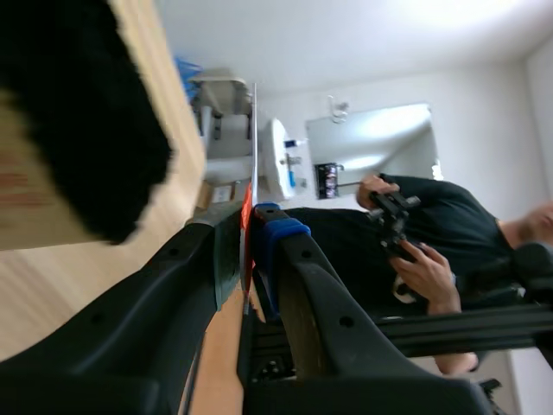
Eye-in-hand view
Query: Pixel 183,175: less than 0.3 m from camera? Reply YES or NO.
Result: NO.
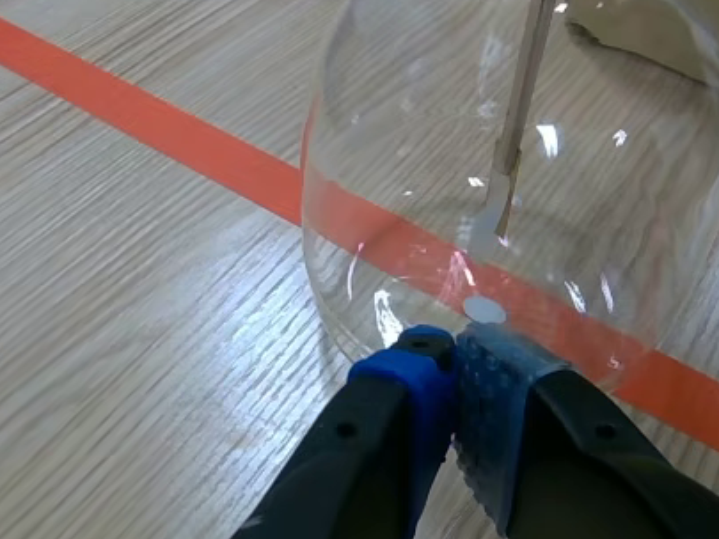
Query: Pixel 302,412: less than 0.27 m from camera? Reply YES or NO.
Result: YES.
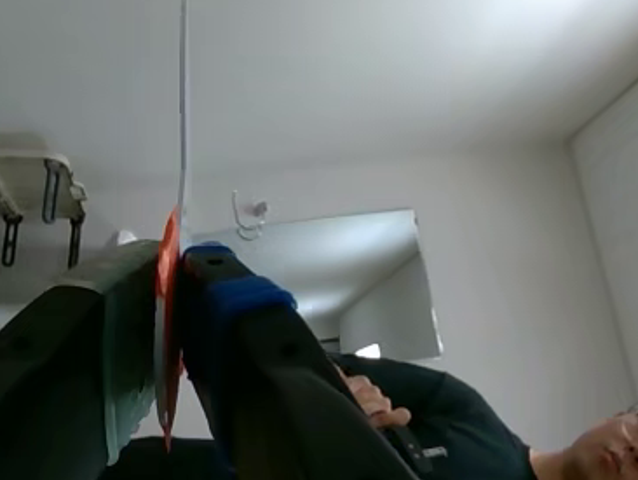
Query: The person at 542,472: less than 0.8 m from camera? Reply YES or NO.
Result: NO.
